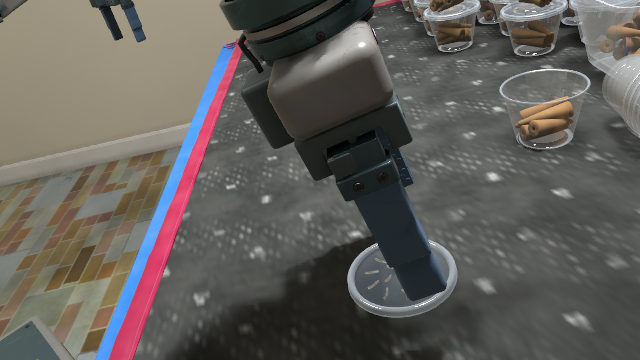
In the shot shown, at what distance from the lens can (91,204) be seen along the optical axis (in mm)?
2137

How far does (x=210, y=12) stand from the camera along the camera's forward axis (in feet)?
7.021

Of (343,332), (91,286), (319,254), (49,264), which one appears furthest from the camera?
(49,264)

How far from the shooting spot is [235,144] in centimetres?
56.8

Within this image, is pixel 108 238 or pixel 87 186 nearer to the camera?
pixel 108 238

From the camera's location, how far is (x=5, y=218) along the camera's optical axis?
7.285ft

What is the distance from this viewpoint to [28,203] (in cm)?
229.7

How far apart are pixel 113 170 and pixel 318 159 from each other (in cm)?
237.5

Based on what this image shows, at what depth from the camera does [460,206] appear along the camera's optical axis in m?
0.378

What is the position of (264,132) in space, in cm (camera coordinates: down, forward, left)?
(-2.4, 25.4, 2.8)

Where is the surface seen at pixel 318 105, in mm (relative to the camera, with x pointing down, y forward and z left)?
(-30, 204, 1)

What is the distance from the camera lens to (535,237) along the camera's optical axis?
1.088 feet

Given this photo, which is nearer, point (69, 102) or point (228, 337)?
point (228, 337)

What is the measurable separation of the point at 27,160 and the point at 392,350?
2.657 metres

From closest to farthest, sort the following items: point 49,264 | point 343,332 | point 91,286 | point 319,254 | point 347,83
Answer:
point 347,83 < point 343,332 < point 319,254 < point 91,286 < point 49,264

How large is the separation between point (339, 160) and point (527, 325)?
150 mm

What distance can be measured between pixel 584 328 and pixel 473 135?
0.228 metres

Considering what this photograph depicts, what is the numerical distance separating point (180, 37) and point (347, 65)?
7.104 feet

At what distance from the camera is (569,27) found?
24.77 inches

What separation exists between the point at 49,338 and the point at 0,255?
110.7 centimetres

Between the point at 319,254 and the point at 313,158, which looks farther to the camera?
the point at 319,254

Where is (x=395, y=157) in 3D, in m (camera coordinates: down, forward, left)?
(-0.015, 0.333, -0.049)

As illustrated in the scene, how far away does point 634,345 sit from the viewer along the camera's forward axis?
25.1cm
